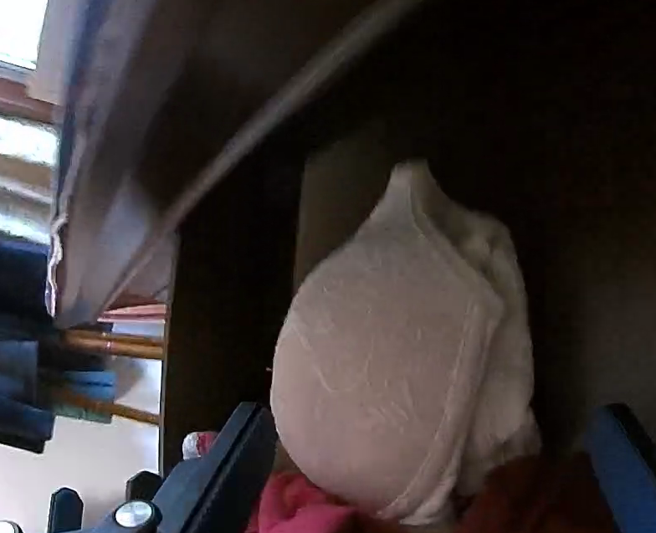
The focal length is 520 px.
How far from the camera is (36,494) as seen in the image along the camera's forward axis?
4.509 feet

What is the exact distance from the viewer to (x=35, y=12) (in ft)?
3.338

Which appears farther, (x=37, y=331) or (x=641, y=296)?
(x=37, y=331)

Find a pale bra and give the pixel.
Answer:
[392, 342]

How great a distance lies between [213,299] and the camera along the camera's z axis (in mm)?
312

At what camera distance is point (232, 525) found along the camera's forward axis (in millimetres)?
98

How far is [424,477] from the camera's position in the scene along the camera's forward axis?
0.158m

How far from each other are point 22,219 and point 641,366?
1.614 metres

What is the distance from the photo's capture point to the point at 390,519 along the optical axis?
0.160m

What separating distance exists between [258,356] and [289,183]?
4.52 inches

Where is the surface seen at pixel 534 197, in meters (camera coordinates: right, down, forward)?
(0.077, -0.026, 0.182)

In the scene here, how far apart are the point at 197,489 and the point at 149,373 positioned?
167.3 cm

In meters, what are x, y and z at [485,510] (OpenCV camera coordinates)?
(0.046, 0.077, 0.143)

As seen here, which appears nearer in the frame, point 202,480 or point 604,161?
point 202,480

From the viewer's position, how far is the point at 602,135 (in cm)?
15.9

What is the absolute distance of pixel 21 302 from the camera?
3.562 feet

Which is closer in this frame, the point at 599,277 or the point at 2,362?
the point at 599,277

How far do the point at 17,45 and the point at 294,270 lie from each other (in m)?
1.322
